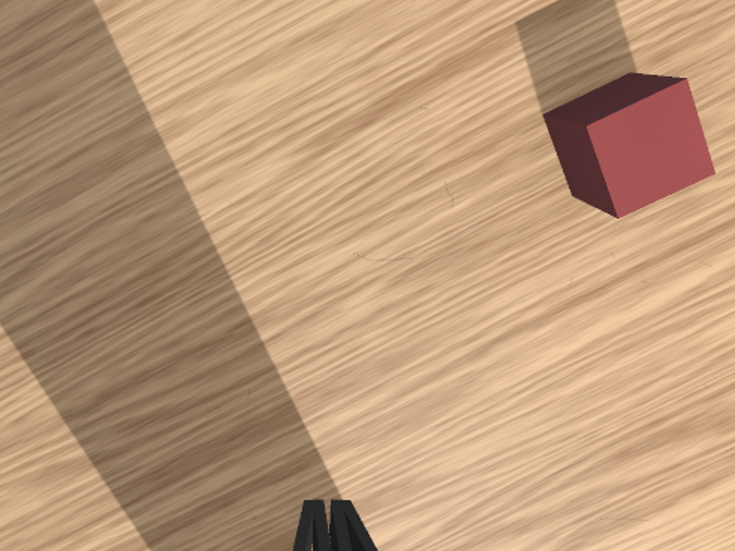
Q1. In the gripper's camera frame: up or down to point at the block at <630, 142>?
A1. up

Q2. Give the straight-line distance between pixel <165, 409> and the tool tip. Round it.
A2. about 15 cm

Q3. In the approach direction, what's the distance between the fingertips and the block at <630, 142>? Round it.
A3. about 11 cm

